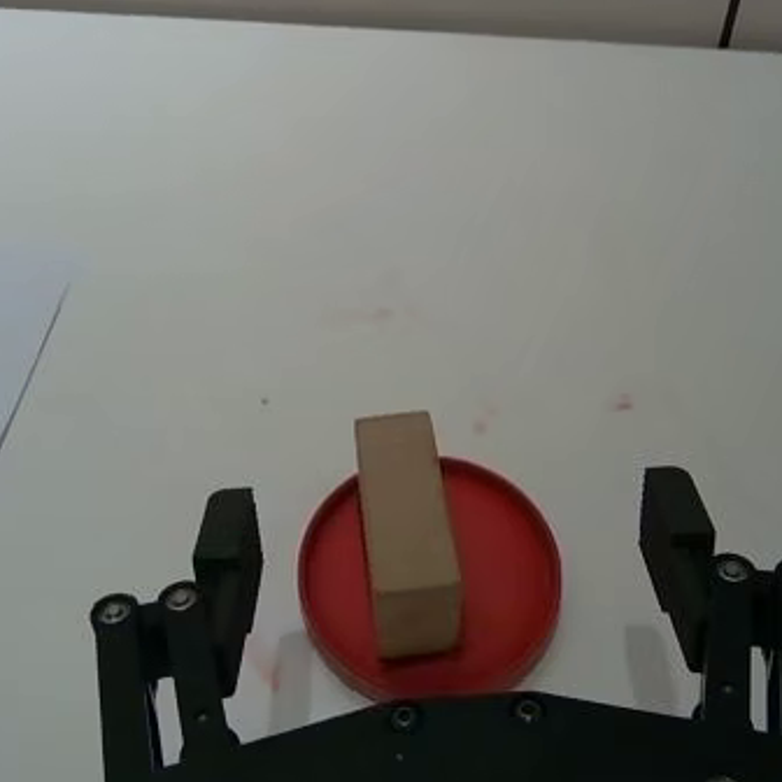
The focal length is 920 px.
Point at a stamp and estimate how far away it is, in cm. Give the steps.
Pixel: (403, 529)
Opposite edges: (395, 413), (424, 658)
Apparent span = √((424 - 395)² + (658 - 413)²) = 247 px
Actual span ≈ 5.9 cm
Distance from the camera = focal length × actual span / apparent span = 920 × 5.9 / 247 = 22.0 cm
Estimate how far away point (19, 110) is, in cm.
37.5
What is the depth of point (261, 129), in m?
0.376
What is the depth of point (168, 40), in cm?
42.1
